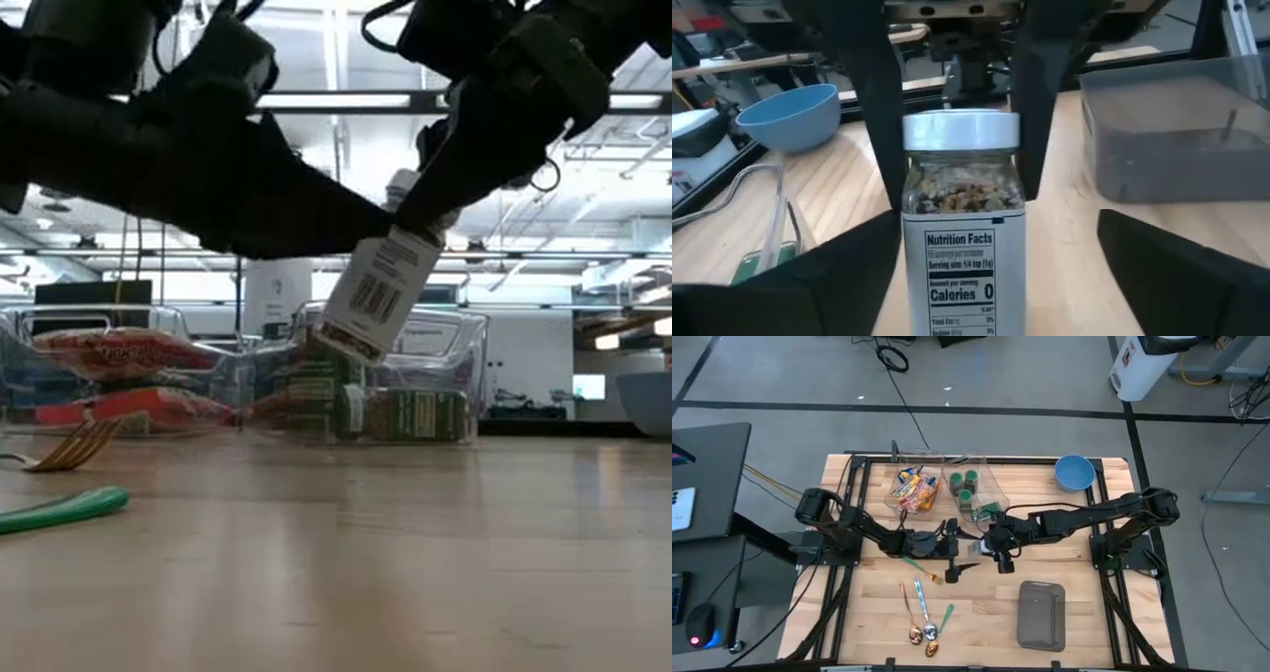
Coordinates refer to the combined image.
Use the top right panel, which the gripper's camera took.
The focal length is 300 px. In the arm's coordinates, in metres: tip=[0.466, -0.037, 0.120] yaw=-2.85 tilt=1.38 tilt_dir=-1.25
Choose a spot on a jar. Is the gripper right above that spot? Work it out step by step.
Jar: at (961, 233)
Spot straight below the gripper: (1001, 222)
Gap right in the picture ≈ -0.013 m
Gap up in the picture ≈ -0.014 m
Picture right, in the arm's axes = (cos(yaw), sin(yaw)) = (cos(-2.85), sin(-2.85)) = (-0.958, -0.287)
Picture up, in the arm's axes = (-sin(yaw), cos(yaw)) = (0.287, -0.958)
Move = gap right * picture right + gap up * picture up = -0.013 * (-0.958, -0.287) + (-0.014) * (0.287, -0.958) = (0.008, 0.017) m
New position = tip + move = (0.466, -0.037) + (0.008, 0.017) = (0.474, -0.020) m
Length of the move = sqrt(0.008^2 + 0.017^2) = 0.019 m
Lined up (within 0.02 m)? 0.019 < 0.02, so yes
